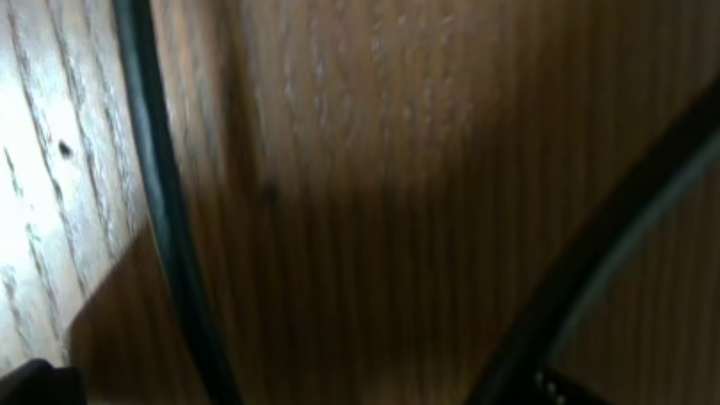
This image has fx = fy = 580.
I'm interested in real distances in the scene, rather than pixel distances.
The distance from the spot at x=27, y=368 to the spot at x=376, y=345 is 5.7 cm.
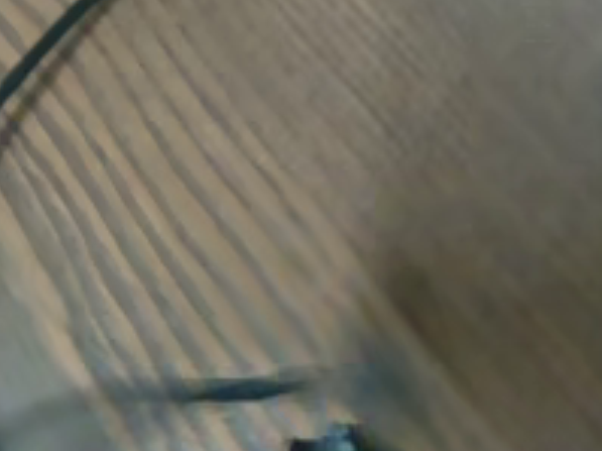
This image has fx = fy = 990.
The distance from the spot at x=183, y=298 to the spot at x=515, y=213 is 9.3 cm.
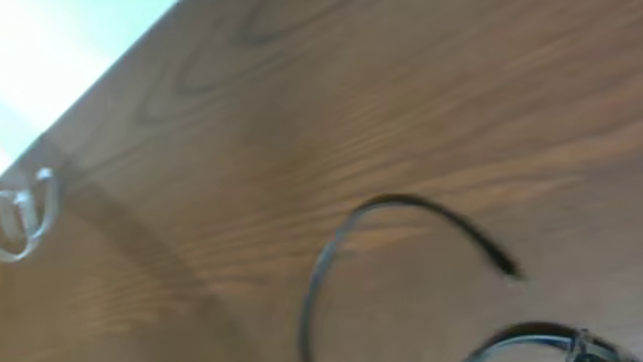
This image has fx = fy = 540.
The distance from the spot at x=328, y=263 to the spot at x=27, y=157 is 67.1 cm.
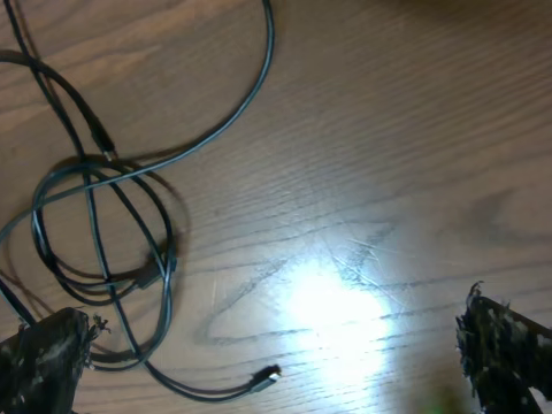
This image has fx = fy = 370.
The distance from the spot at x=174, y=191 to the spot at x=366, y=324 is 18.1 cm.
